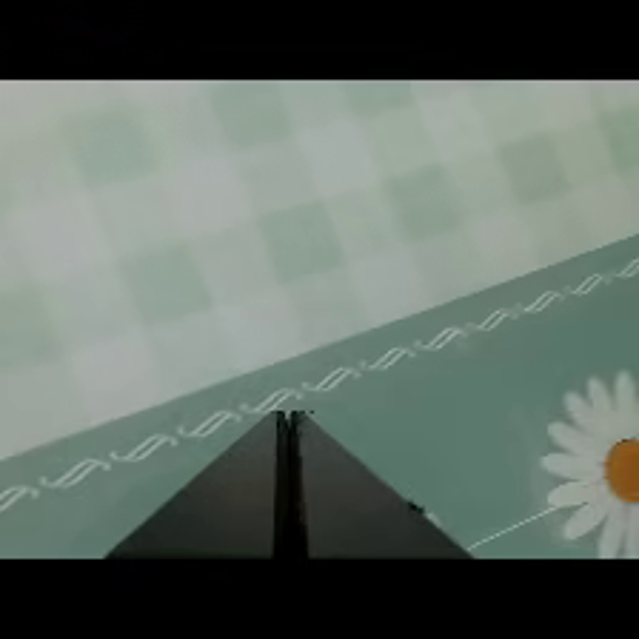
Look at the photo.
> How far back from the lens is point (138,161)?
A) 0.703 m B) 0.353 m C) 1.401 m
B
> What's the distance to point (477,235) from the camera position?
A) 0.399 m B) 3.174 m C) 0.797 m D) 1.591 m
A
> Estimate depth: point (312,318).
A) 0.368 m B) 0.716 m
A
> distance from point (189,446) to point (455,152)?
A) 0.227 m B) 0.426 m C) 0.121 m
A
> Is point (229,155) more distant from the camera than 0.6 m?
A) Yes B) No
B
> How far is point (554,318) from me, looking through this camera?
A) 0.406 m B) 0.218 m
A
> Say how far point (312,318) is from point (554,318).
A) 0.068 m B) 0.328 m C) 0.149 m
C
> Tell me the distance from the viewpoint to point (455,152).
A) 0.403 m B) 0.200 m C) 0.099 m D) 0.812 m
A
